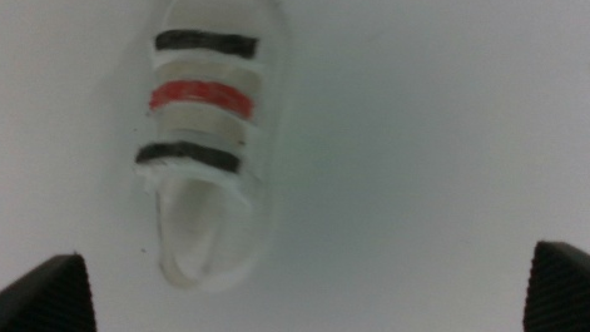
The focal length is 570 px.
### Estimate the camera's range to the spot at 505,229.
The depth is 24.0 cm.

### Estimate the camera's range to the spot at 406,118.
The depth is 24.0 cm.

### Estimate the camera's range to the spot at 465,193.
The depth is 24.0 cm.

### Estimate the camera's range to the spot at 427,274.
The depth is 24.7 cm.

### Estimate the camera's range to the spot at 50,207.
The depth is 27.0 cm.

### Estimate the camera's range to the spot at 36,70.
The depth is 26.0 cm.

